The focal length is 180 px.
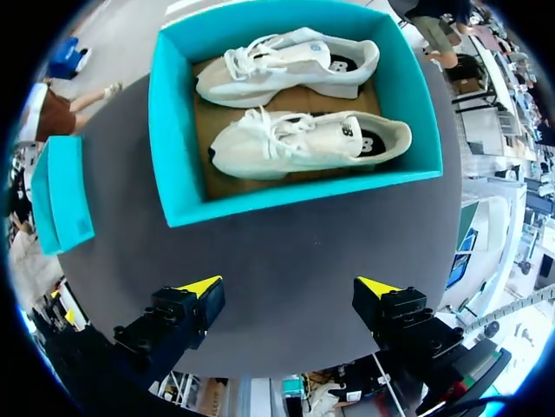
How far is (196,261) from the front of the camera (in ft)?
1.089

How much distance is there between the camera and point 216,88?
203 millimetres

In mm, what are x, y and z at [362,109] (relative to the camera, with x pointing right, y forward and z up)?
(139, 290, 201)

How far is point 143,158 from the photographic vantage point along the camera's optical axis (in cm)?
27.1

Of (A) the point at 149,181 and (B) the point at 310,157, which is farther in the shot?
(A) the point at 149,181

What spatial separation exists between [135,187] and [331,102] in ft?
1.405

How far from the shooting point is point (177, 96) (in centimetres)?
19.5

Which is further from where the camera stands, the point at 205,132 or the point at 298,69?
the point at 205,132

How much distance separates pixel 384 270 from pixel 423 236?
140mm

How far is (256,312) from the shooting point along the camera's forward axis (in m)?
0.375

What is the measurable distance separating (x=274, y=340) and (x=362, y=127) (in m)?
0.526

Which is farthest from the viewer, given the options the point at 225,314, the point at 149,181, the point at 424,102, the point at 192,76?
the point at 225,314

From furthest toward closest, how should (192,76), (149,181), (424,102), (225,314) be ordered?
(225,314) > (149,181) > (192,76) > (424,102)

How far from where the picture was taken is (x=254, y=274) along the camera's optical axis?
0.351 m

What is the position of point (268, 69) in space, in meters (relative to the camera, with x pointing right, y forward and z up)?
(-0.027, 0.180, 0.185)

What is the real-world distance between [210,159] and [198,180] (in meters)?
0.050

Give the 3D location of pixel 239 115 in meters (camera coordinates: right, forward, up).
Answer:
(-0.086, 0.275, 0.170)

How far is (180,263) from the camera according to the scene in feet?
1.083

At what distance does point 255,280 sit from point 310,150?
0.899 feet

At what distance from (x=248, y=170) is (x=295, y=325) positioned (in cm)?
37.8

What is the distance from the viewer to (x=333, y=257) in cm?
35.9

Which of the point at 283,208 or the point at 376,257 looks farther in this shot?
the point at 376,257

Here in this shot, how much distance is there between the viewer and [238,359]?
1.382 ft
